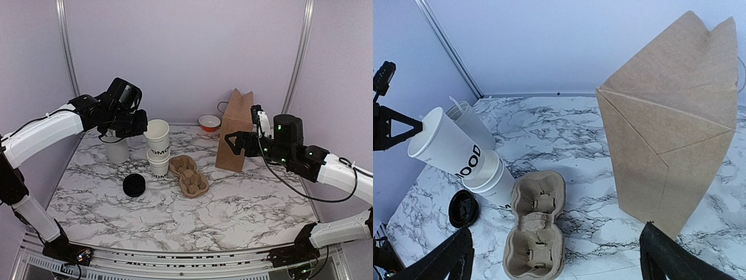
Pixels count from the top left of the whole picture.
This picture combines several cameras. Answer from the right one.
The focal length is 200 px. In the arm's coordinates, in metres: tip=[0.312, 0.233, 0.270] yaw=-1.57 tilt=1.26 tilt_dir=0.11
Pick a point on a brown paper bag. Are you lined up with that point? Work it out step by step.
Brown paper bag: pixel (676, 117)
Spot straight below the gripper: (606, 277)
Offset right in the picture ~ 0.090 m
Offset up in the picture ~ 0.069 m
Picture right, in the arm's axes = (cos(yaw), sin(yaw)) = (cos(-1.57), sin(-1.57)) = (0.001, -1.000)
Picture up, in the arm's axes = (-sin(yaw), cos(yaw)) = (1.000, 0.001)
Move = offset right * picture right + offset up * picture up = 0.090 * (0.001, -1.000) + 0.069 * (1.000, 0.001) = (0.069, -0.090) m
New position = tip + move = (0.312, 0.233) + (0.069, -0.090) = (0.381, 0.143) m
Distance to move = sqrt(0.069**2 + (-0.090)**2) = 0.113 m
Lined up (within 0.02 m)? 0.113 >= 0.02, so no
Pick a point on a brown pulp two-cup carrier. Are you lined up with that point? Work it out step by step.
Brown pulp two-cup carrier: pixel (535, 231)
Spot straight below the gripper: (606, 277)
Offset right in the picture ~ -0.106 m
Offset up in the picture ~ 0.085 m
Picture right, in the arm's axes = (cos(yaw), sin(yaw)) = (cos(-1.57), sin(-1.57)) = (0.001, -1.000)
Picture up, in the arm's axes = (-sin(yaw), cos(yaw)) = (1.000, 0.001)
Move = offset right * picture right + offset up * picture up = -0.106 * (0.001, -1.000) + 0.085 * (1.000, 0.001) = (0.085, 0.106) m
New position = tip + move = (0.312, 0.233) + (0.085, 0.106) = (0.397, 0.339) m
Distance to move = sqrt(0.085**2 + 0.106**2) = 0.136 m
Lined up (within 0.02 m)? 0.136 >= 0.02, so no
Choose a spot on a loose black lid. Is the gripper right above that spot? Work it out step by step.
Loose black lid: pixel (463, 208)
Spot straight below the gripper: (606, 277)
Offset right in the picture ~ -0.317 m
Offset up in the picture ~ 0.164 m
Picture right, in the arm's axes = (cos(yaw), sin(yaw)) = (cos(-1.57), sin(-1.57)) = (0.001, -1.000)
Picture up, in the arm's axes = (-sin(yaw), cos(yaw)) = (1.000, 0.001)
Move = offset right * picture right + offset up * picture up = -0.317 * (0.001, -1.000) + 0.164 * (1.000, 0.001) = (0.164, 0.317) m
New position = tip + move = (0.312, 0.233) + (0.164, 0.317) = (0.476, 0.550) m
Distance to move = sqrt(0.164**2 + 0.317**2) = 0.357 m
Lined up (within 0.02 m)? 0.357 >= 0.02, so no
